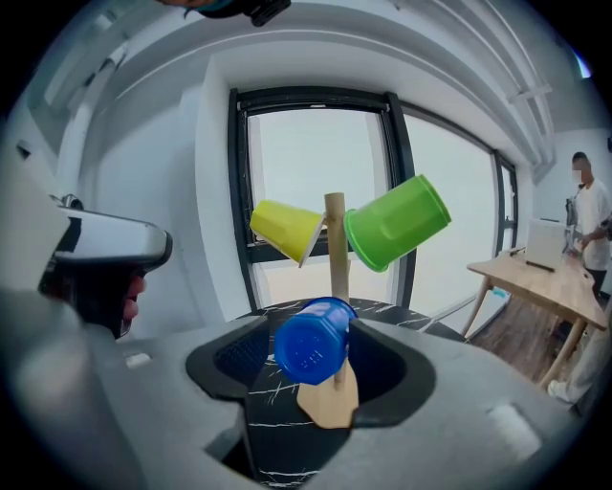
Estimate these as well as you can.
Is the gap between the camera and the blue cup @ <312, 347> smaller than 40 mm? Answer: no
Range to the mug tree @ <335, 250>? Answer: about 148 mm
So how far away from us is the spot at pixel <275, 121> in this picture? Answer: about 635 mm
